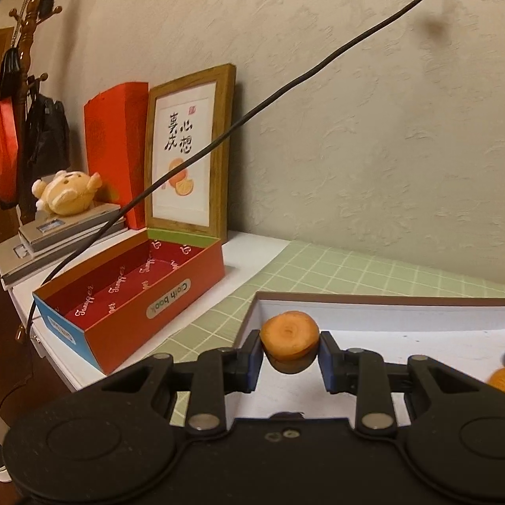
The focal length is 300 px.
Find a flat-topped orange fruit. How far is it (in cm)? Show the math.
Pixel: (289, 335)
Endpoints: (265, 348), (315, 323)
Apparent span = √((315 - 265)² + (348 - 323)²) = 56 px
Real span ≈ 2.8 cm
Distance from the camera = focal length × real span / apparent span = 300 × 2.8 / 56 = 15.0 cm
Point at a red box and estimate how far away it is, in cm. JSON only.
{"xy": [115, 116], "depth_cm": 53.6}
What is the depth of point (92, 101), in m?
0.553
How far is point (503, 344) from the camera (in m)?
0.273
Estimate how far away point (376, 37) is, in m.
0.346
